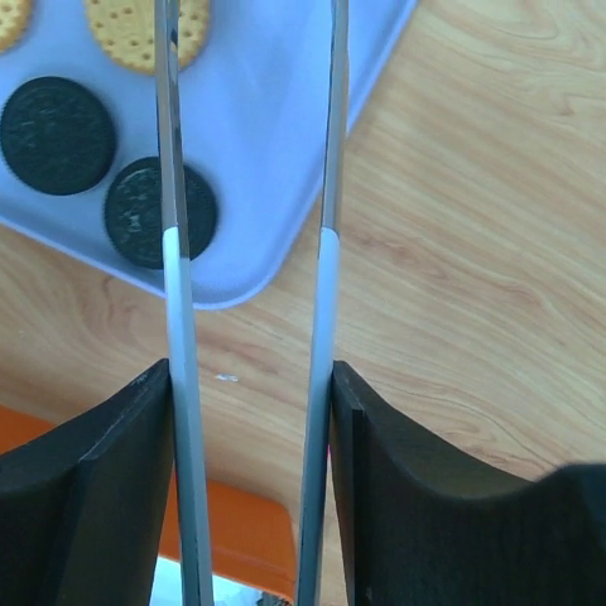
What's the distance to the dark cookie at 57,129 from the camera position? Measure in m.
Its depth is about 0.215 m.

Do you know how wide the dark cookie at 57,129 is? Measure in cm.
4.6 cm or so.

